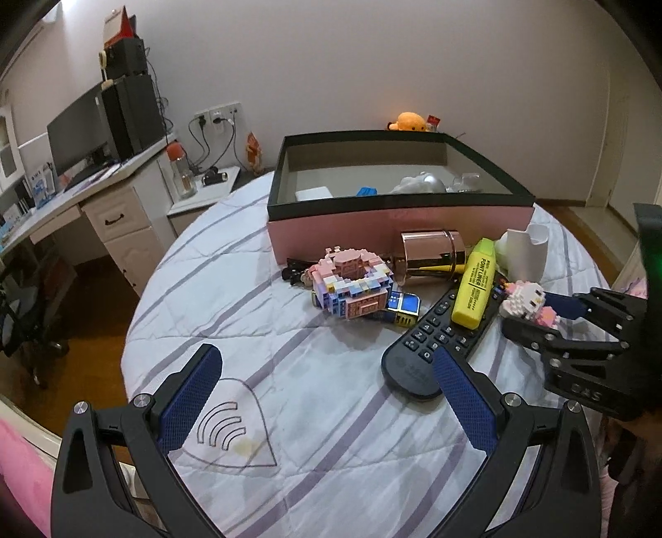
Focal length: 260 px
The spot at pixel 459,392 is how far from the camera? Report lengths in inches. Leave out the unit.
3.1
How much farther into the scene does the spot at pixel 175,102 lie than the spot at pixel 217,406? Report lengths in inches. Leave out the unit.
30.6
Where along the depth axis is the spot at pixel 463,227, counting from the camera? Report lengths in inches. Leave out the unit.
8.6
in the picture how much farther away the spot at pixel 226,68 is than the spot at pixel 478,436
Report lengths in inches. Leave out the unit.
31.4
Find the depth of the spot at pixel 435,273. Report lengths in inches. Leave out the unit.
7.3
